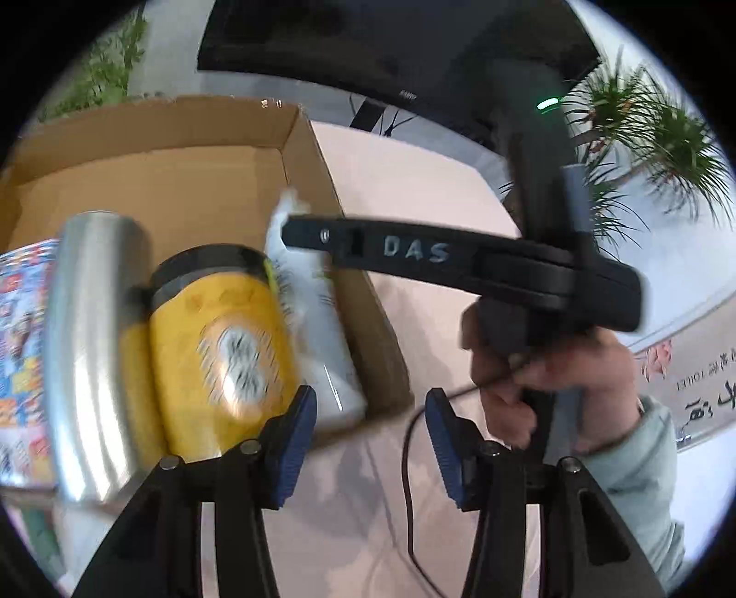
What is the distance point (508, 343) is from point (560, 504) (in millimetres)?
79

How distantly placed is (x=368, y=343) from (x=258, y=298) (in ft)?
0.297

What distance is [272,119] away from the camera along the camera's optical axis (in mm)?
248

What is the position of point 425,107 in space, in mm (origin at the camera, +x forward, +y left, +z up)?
(620, -158, 568)

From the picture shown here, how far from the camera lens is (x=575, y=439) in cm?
10.7

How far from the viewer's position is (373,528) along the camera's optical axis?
18.1 cm

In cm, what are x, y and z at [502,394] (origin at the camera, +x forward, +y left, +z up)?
(12.3, -6.5, -3.9)

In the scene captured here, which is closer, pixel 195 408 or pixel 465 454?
pixel 465 454

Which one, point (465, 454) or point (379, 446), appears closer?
point (465, 454)

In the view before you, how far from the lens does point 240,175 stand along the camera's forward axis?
0.857ft

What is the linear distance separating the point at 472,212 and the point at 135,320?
53.4 centimetres

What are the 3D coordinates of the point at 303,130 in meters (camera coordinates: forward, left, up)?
(0.256, 0.070, 0.198)

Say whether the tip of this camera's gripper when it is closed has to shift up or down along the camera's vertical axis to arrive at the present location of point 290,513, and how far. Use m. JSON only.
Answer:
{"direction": "down", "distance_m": 0.111}

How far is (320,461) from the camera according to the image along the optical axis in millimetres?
191

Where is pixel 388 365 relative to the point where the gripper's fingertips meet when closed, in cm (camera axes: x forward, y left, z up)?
(5.8, -1.4, 0.0)

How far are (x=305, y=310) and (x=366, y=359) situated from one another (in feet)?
0.206

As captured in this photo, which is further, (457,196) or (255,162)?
(457,196)

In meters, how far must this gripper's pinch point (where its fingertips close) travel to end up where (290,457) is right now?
0.058

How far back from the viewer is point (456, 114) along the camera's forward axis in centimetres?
65.5

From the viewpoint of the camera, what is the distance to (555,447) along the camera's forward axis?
0.109 meters

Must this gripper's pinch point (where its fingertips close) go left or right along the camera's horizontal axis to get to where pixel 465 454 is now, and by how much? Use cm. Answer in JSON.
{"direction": "right", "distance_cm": 2.8}

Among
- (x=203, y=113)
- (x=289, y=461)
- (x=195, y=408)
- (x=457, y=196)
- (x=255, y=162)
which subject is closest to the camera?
(x=289, y=461)

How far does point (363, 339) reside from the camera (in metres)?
0.207

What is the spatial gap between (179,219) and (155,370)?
0.167 meters

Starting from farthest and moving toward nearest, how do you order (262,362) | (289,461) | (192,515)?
(262,362) → (289,461) → (192,515)

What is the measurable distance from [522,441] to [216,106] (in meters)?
0.375

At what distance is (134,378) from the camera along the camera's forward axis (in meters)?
0.098
